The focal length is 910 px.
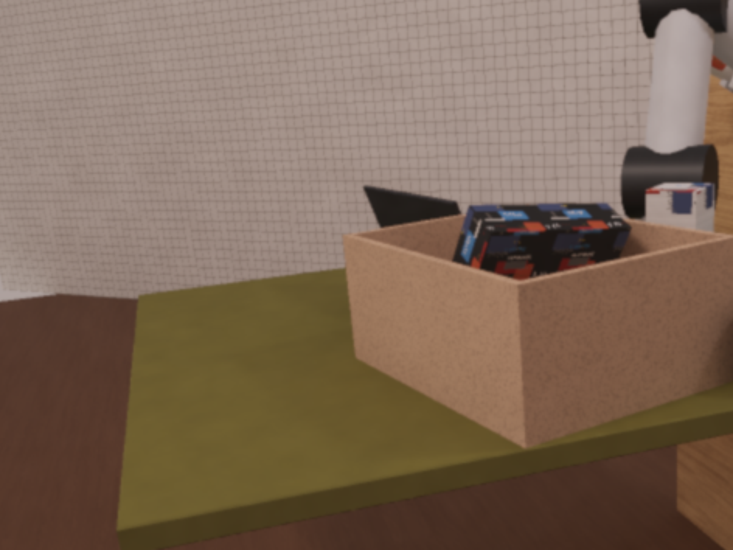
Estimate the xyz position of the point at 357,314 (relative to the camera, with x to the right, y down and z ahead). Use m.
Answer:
(-0.011, 0.053, 1.220)

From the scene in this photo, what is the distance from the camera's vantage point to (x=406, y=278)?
1073 mm

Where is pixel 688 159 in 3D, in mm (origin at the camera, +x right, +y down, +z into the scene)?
(449, -162, 1257)

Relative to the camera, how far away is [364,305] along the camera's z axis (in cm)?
119.6

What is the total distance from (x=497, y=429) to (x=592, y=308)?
6.36 inches

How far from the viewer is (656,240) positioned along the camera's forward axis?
1.092 m

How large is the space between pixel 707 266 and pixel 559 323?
0.205 meters

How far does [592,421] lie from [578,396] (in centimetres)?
3.7

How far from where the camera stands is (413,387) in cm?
110.7

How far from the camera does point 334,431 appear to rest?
99.9cm

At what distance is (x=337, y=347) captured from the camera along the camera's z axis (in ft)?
4.300

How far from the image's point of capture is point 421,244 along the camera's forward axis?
126.1 cm

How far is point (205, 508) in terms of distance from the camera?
0.845 meters

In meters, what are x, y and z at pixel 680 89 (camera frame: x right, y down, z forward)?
(0.446, -0.264, 1.286)

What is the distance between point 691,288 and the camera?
38.08 inches
